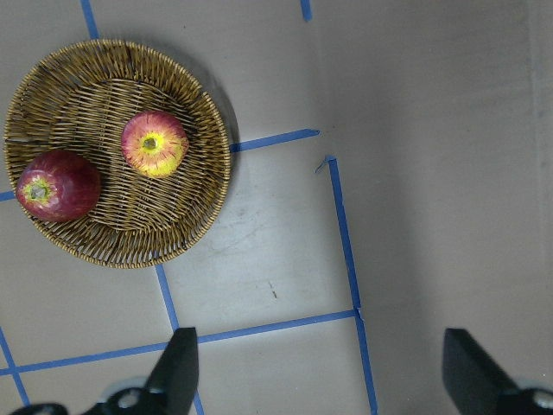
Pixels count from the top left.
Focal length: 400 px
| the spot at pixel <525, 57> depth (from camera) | 44.8 centimetres |
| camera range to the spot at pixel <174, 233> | 47.7 centimetres |
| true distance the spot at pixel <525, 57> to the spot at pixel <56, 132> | 53.9 centimetres |
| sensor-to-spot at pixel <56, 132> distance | 45.6 centimetres |
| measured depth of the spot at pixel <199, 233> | 45.2 centimetres |
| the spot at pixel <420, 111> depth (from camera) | 46.1 centimetres |
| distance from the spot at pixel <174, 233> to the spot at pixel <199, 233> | 4.3 centimetres |
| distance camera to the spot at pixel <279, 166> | 47.6 centimetres |
